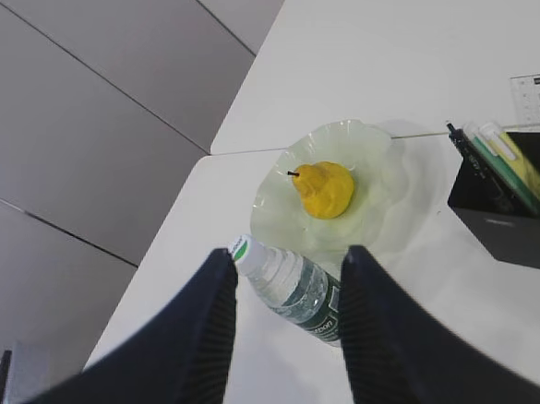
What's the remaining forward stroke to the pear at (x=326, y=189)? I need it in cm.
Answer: ~39.3 cm
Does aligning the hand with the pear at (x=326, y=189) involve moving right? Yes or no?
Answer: Yes
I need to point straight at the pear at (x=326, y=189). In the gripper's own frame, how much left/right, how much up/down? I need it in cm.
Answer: Right: 5.9 cm and down: 18.5 cm
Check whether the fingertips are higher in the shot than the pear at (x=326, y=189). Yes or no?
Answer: No
